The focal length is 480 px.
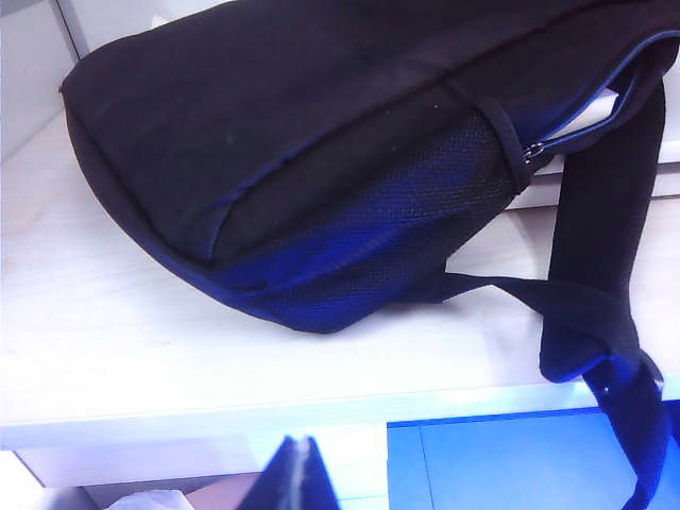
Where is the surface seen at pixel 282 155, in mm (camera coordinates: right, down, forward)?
(-34, -51, 242)

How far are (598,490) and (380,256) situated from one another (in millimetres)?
878

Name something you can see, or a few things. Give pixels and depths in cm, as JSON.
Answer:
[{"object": "backpack", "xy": [320, 149], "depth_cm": 24.8}, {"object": "desk", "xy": [160, 352], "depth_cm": 29.4}]

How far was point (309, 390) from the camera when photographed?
0.878 ft

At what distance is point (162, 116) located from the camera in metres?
0.289

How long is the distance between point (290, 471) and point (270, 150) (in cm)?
18.7

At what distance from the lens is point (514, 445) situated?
0.974 metres

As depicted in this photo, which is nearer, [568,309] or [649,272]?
[568,309]

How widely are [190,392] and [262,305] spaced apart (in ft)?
0.218

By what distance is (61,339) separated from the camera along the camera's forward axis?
0.308 meters

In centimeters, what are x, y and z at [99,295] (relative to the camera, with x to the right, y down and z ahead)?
(-17.4, 2.8, 33.9)

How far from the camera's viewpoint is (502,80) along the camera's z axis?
274mm

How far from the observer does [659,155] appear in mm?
330

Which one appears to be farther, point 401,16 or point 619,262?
point 401,16

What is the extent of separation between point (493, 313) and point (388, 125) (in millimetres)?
135

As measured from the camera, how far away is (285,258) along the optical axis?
0.239 meters

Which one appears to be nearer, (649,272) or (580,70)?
(580,70)

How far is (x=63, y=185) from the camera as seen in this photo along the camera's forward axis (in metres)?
0.464
